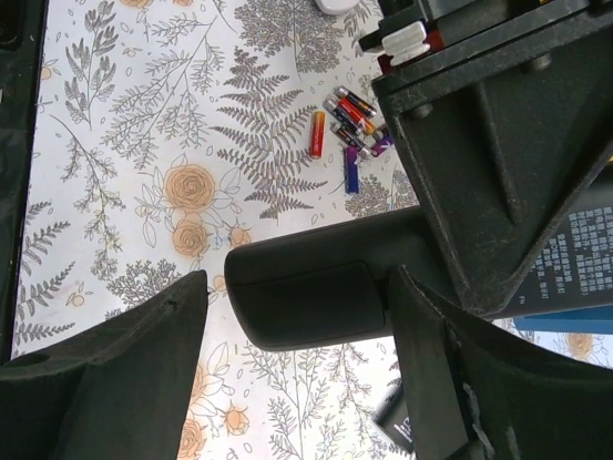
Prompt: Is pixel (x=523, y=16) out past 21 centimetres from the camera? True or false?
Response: false

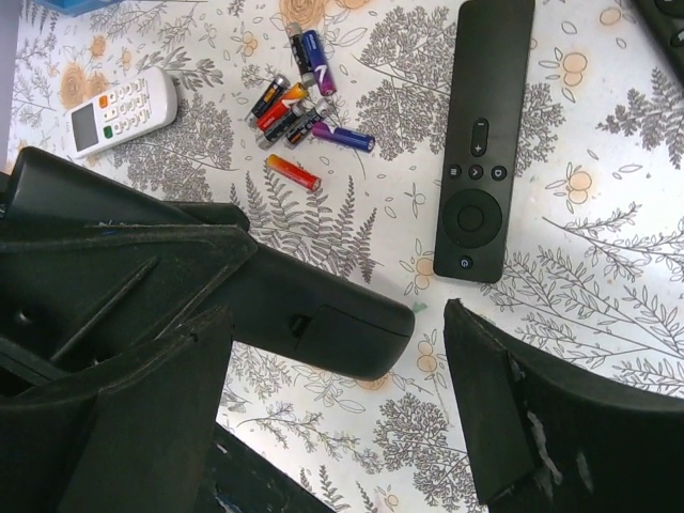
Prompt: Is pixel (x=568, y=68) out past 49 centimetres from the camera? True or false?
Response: false

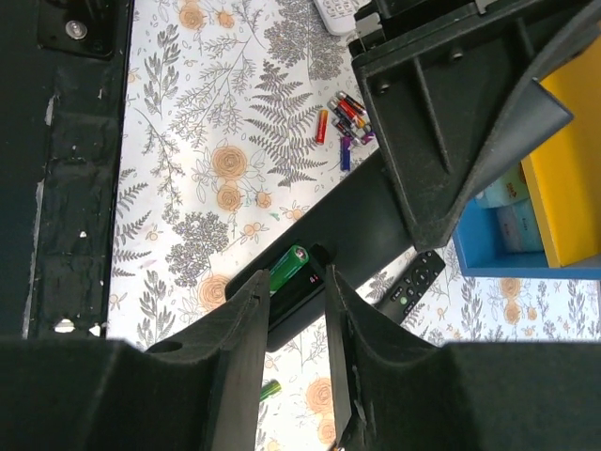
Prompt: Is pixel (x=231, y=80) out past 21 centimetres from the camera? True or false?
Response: true

